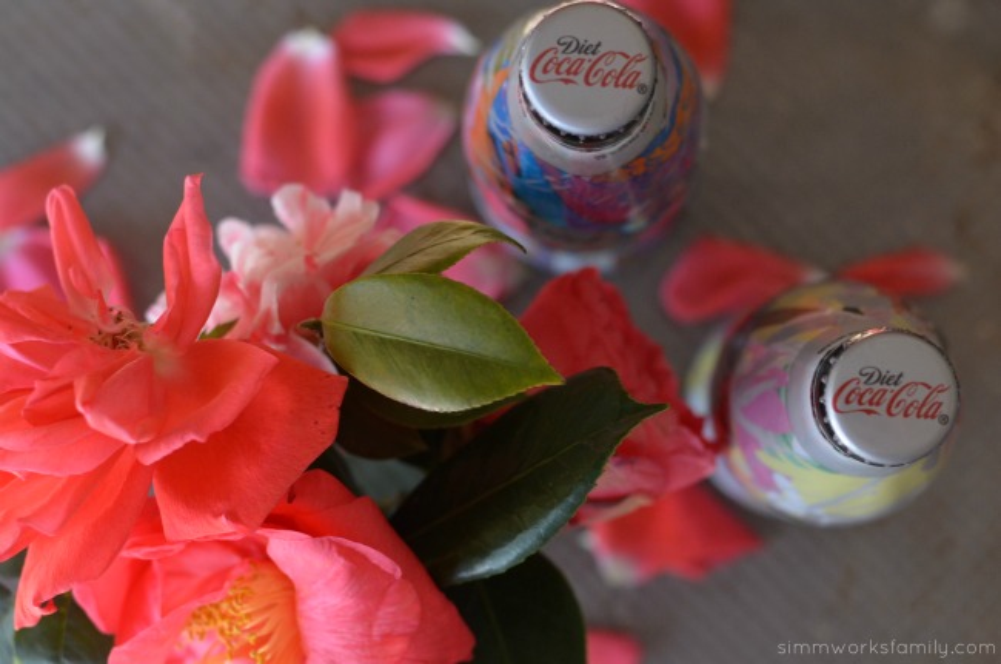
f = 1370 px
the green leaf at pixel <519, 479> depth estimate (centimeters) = 29.6
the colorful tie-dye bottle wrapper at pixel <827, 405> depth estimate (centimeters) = 30.3
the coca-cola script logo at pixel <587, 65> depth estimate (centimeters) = 29.8
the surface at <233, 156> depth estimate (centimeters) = 43.4
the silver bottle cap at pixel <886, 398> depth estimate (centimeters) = 30.0
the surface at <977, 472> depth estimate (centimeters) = 42.4
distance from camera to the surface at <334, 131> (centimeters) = 42.6
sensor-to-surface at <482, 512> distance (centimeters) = 30.0
